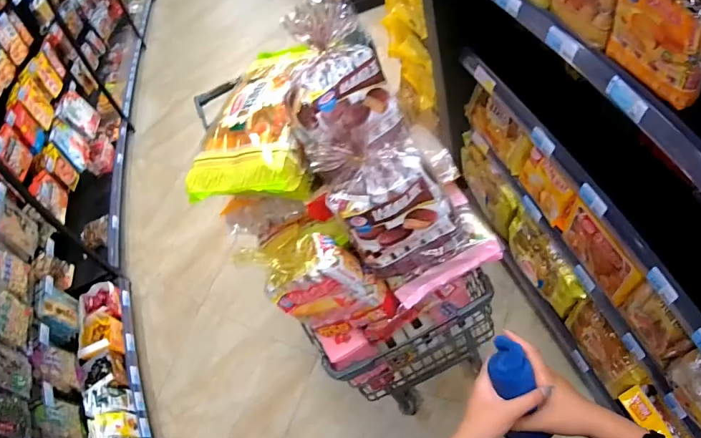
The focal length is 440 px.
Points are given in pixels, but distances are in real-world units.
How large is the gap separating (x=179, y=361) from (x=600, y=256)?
165.9 cm

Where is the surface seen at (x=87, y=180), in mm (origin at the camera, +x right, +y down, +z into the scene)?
(-1589, -178, 2293)

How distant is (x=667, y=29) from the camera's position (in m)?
0.440

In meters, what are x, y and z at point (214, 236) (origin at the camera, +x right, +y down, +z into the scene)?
(-0.669, 0.092, 2.089)

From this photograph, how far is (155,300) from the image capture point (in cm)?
192.4

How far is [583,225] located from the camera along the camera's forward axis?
0.963m

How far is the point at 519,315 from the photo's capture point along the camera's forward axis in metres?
1.464

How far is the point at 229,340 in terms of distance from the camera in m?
1.764

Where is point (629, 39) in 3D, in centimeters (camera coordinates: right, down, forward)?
(41.0, -26.8, 52.4)

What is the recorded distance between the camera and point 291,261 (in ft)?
2.210

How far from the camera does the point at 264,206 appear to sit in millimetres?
846

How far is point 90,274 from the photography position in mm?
1975

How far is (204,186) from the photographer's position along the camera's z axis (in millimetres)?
706

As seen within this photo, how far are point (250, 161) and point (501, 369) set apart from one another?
0.484 m
